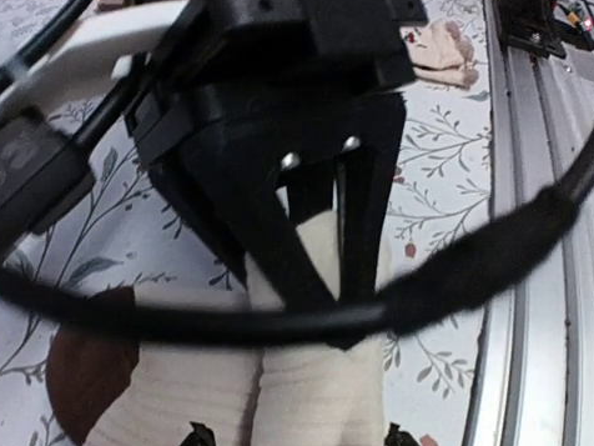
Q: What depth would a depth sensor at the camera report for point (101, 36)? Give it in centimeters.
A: 8
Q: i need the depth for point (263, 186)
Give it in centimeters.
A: 10
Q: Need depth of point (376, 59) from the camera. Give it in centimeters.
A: 10
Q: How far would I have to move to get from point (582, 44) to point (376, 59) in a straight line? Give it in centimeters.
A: 43
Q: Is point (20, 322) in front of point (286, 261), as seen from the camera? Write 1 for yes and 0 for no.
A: 0
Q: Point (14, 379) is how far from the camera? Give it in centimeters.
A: 14
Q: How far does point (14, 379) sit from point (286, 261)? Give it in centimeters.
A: 13
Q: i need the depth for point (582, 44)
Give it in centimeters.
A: 37
